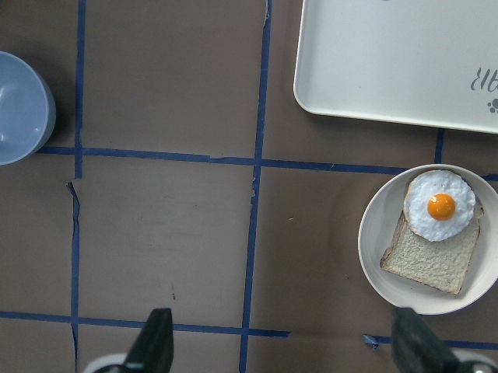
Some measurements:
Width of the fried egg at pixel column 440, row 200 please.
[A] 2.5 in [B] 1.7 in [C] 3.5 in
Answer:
[C] 3.5 in
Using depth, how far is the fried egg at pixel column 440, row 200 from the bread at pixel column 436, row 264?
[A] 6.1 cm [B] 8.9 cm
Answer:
[B] 8.9 cm
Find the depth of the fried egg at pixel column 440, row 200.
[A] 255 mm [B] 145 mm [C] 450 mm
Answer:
[C] 450 mm
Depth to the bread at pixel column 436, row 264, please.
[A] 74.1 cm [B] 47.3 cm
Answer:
[B] 47.3 cm
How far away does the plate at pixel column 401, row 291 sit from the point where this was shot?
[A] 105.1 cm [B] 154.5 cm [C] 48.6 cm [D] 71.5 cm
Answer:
[C] 48.6 cm
